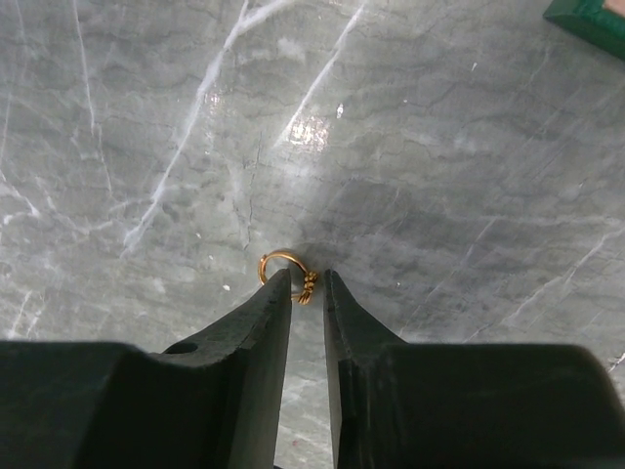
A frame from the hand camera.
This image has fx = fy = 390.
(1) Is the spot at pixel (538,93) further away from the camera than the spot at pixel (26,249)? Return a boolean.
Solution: False
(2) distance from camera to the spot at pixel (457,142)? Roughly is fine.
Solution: ~116 mm.
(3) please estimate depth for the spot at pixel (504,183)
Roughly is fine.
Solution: ~119 mm.
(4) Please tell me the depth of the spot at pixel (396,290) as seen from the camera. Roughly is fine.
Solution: ~146 mm.
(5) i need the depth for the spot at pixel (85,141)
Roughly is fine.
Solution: ~147 mm.
